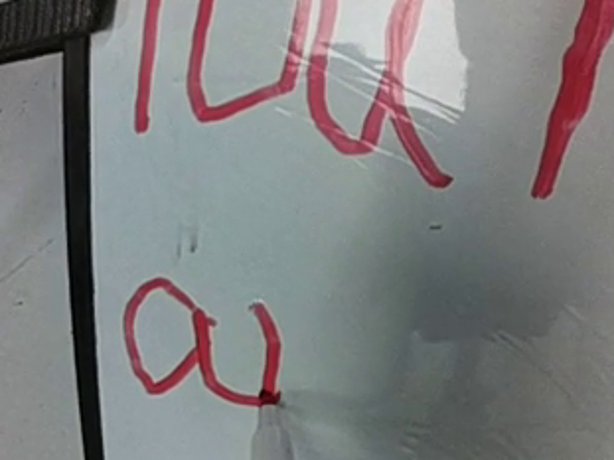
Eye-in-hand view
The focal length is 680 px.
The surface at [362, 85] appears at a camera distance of 0.109 m.
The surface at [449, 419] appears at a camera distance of 0.128 m.
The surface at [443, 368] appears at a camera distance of 0.125 m.
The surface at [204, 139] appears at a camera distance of 0.121 m.
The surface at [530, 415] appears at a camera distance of 0.123 m.
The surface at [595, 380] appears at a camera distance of 0.116 m.
